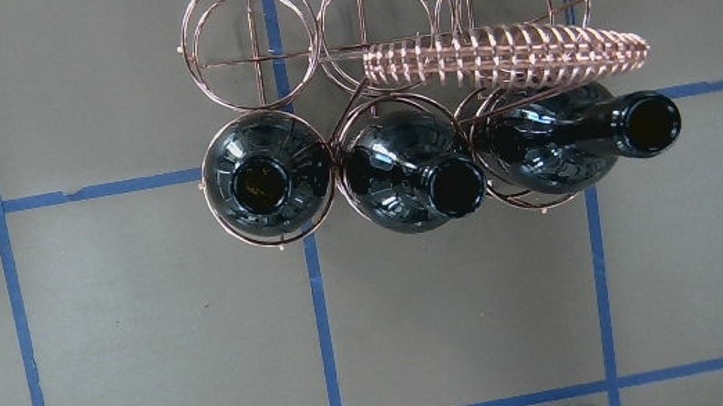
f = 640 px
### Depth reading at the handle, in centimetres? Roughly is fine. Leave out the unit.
20

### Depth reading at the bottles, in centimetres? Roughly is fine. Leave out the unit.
31

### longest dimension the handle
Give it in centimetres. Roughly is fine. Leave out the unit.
9

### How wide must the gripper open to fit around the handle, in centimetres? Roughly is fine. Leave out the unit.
2

